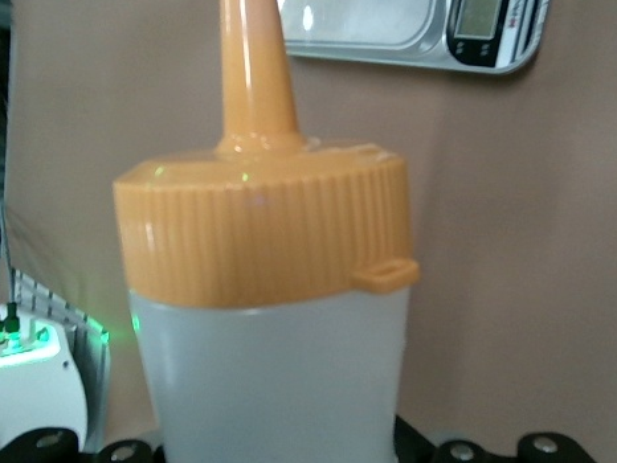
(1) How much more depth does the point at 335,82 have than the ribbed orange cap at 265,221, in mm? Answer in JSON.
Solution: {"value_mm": 269}
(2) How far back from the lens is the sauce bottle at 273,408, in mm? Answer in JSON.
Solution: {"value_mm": 91}
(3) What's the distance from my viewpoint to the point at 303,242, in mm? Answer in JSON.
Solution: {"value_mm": 82}
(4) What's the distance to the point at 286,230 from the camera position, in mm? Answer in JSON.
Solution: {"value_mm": 81}
